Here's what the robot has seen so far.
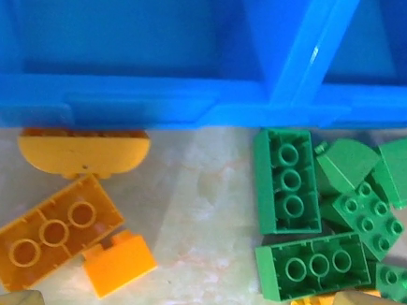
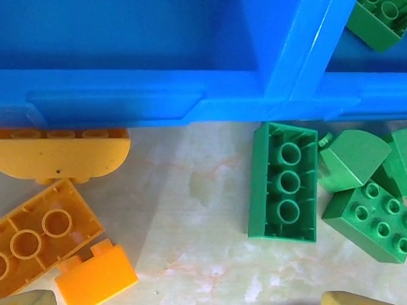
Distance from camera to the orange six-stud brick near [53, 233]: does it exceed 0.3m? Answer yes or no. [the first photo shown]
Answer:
No
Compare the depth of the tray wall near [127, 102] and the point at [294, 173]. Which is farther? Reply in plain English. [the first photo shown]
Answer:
Farther: the point at [294, 173]
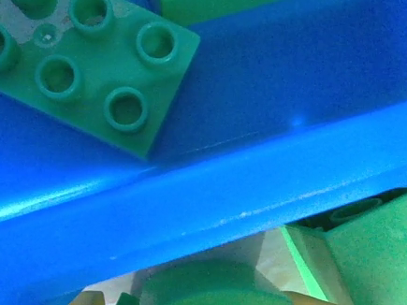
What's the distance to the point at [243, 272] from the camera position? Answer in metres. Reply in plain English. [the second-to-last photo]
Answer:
0.206m.
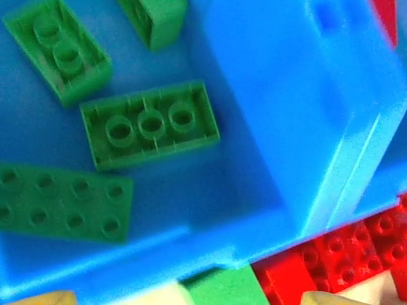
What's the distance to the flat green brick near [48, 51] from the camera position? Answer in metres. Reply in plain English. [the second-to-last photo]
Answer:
Depth: 0.081m.
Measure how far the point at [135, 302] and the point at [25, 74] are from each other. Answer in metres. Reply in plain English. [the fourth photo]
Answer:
Best guess: 0.135m.
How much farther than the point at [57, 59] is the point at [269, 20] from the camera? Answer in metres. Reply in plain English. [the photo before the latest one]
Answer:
Roughly 0.031m farther from the camera.
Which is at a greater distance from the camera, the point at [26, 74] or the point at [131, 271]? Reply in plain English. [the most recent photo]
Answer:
Probably the point at [26, 74].
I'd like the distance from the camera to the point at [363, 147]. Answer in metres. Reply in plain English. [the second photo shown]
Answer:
Roughly 0.210m.
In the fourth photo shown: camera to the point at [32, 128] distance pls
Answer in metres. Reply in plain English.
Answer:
Looks like 0.190m.
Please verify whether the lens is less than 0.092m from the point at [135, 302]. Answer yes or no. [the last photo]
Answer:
No
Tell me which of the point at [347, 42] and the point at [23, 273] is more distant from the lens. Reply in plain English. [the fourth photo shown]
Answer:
It's the point at [23, 273].
